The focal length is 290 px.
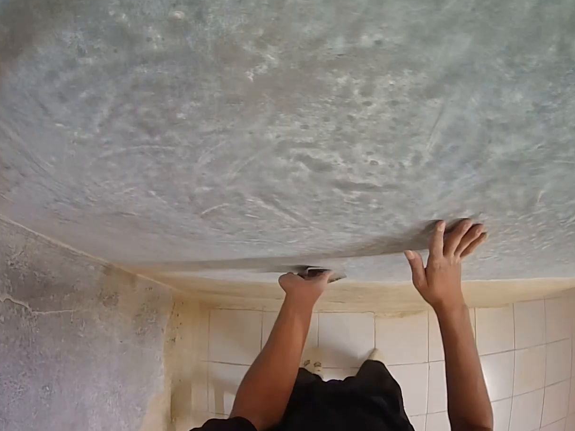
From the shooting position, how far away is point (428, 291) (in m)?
0.385

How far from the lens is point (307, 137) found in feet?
0.688

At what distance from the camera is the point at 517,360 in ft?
3.915

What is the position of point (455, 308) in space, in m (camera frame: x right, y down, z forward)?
(0.253, 0.135, 0.370)

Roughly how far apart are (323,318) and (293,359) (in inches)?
41.96

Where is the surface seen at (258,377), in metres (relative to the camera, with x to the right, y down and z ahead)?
(-0.052, 0.265, 0.427)

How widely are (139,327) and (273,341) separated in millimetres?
771

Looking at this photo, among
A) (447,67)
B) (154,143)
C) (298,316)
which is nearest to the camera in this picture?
(447,67)

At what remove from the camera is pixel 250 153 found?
23.4cm

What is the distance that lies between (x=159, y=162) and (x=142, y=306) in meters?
0.952

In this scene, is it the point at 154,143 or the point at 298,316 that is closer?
the point at 154,143

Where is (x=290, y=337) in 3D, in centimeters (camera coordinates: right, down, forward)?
(0.3, 21.5, 48.3)

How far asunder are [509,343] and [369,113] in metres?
1.873

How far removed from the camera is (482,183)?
230mm

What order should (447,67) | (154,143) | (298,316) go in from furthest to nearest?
1. (298,316)
2. (154,143)
3. (447,67)

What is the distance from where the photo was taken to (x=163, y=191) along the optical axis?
1.019 ft

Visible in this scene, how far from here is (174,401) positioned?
1124mm

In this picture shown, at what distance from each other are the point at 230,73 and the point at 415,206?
236 millimetres

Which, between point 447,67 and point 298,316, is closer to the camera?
point 447,67

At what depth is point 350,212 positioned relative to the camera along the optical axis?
33.3 cm

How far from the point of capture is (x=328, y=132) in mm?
202

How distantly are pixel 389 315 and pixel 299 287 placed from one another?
112.6 centimetres
